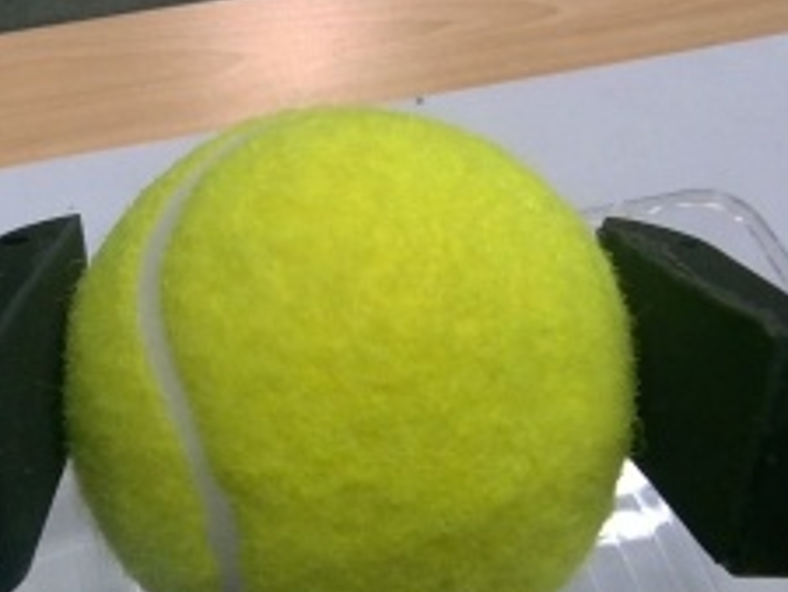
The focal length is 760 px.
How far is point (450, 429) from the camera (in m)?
0.078
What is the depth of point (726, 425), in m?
0.084
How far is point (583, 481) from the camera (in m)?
0.084
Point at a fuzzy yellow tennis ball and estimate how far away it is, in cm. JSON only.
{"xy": [348, 394], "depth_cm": 7.7}
